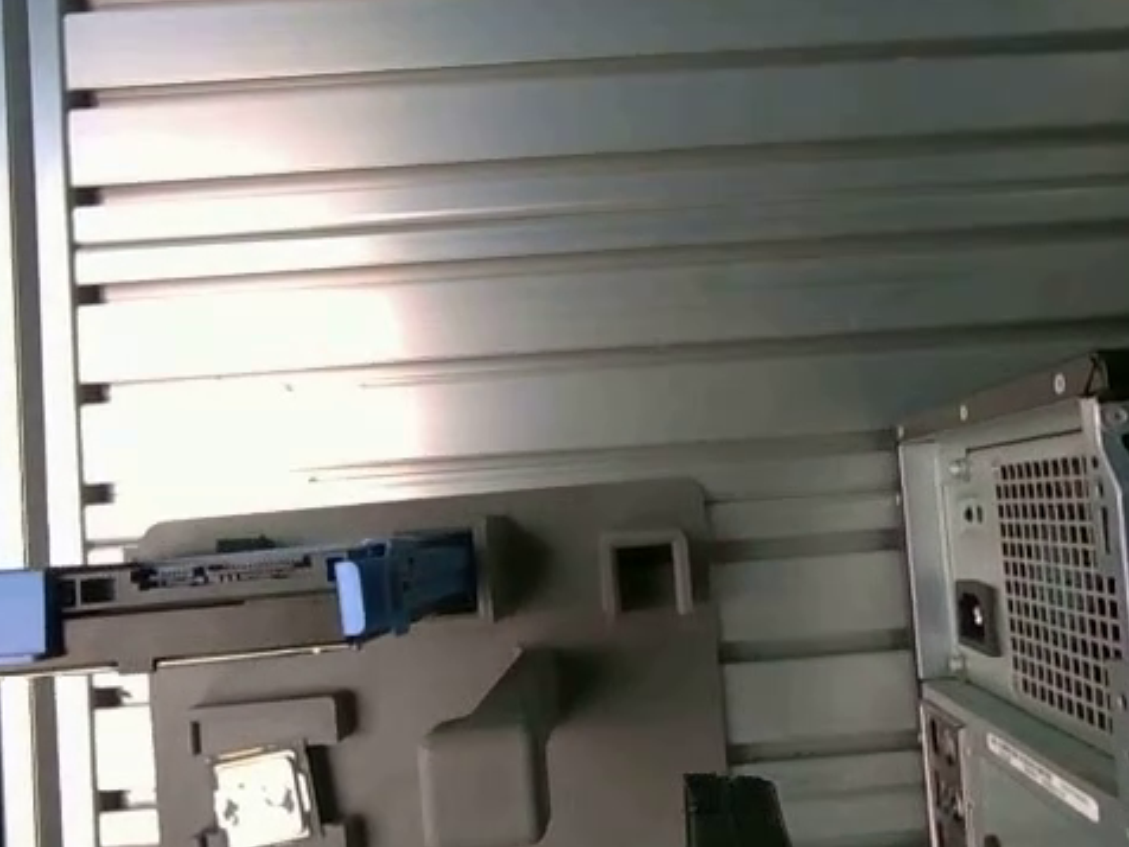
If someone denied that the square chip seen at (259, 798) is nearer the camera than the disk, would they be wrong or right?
Right
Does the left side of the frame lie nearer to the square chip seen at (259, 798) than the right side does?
Yes
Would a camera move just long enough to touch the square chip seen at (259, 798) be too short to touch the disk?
No
